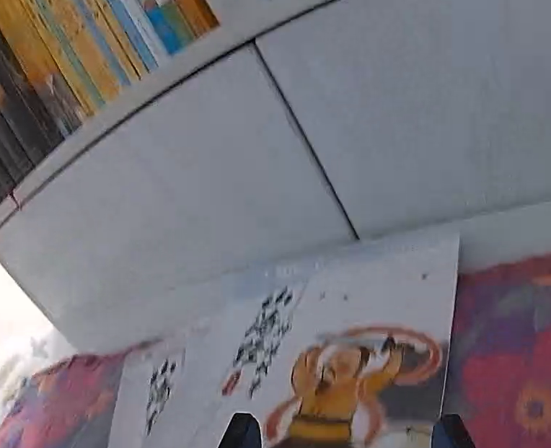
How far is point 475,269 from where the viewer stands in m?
0.236

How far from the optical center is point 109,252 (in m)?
0.459

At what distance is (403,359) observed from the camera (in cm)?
19.5

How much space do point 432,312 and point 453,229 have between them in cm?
9.4

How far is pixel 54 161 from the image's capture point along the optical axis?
16.24 inches

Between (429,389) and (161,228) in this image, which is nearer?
(429,389)

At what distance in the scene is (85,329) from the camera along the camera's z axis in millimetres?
512

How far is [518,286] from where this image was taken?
0.202 metres

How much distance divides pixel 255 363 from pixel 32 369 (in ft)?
1.455

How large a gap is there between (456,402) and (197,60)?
0.906 feet

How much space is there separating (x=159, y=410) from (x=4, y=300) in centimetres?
160.6

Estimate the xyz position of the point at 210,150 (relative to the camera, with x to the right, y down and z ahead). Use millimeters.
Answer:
(-51, -59, 348)

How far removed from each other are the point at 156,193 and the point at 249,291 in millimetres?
133

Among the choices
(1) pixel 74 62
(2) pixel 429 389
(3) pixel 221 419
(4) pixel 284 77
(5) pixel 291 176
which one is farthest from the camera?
(1) pixel 74 62

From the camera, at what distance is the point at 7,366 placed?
62.3 centimetres

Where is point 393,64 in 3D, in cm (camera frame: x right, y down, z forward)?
(7.0, -10.4, 26.4)

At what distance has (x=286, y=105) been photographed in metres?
0.309

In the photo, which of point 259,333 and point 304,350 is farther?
point 259,333

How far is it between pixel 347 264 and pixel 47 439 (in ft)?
0.956

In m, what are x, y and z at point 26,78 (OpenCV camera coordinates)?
(-0.280, -0.173, 0.425)

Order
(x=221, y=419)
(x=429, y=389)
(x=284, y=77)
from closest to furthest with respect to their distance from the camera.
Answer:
1. (x=429, y=389)
2. (x=221, y=419)
3. (x=284, y=77)

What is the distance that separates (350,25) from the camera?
260mm

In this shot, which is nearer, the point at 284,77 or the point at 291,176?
the point at 284,77
